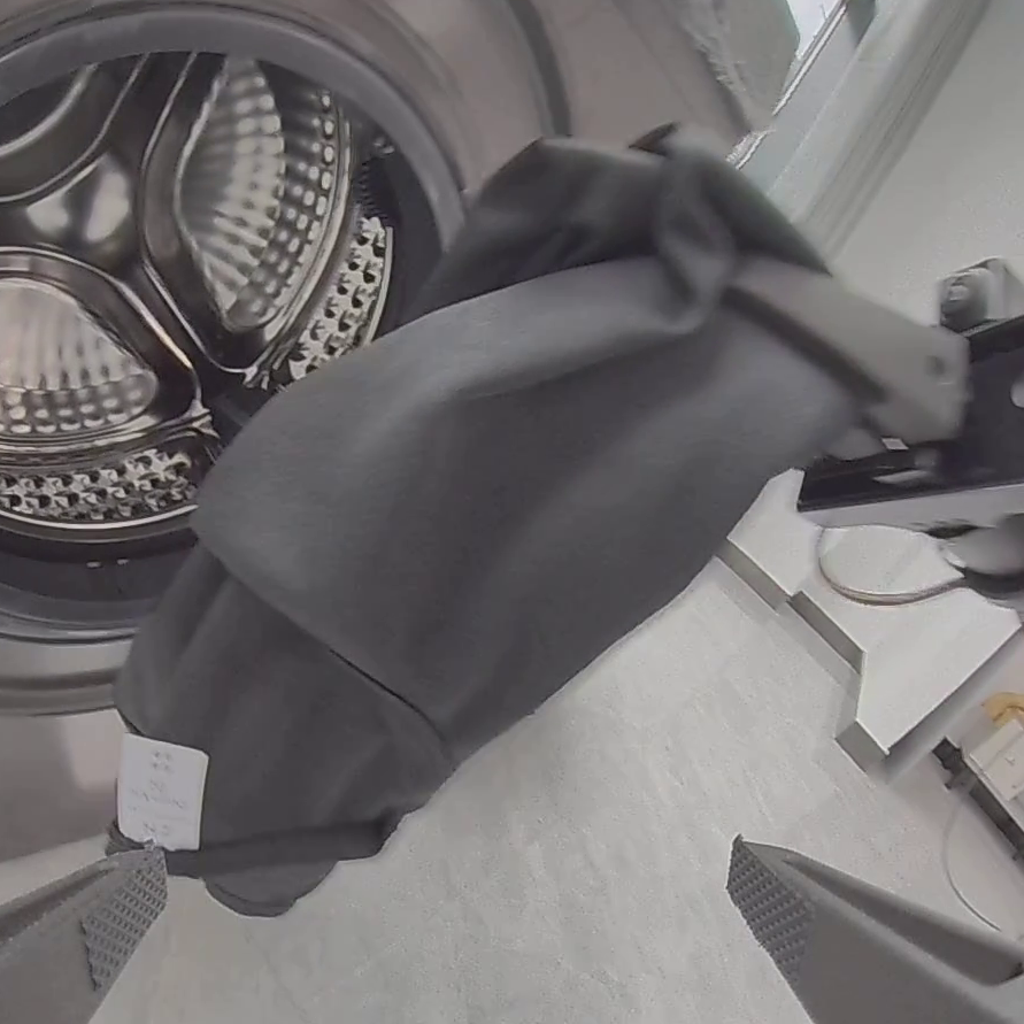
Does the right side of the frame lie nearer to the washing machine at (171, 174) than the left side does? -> no
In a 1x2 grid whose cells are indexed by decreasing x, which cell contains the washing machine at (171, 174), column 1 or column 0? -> column 1
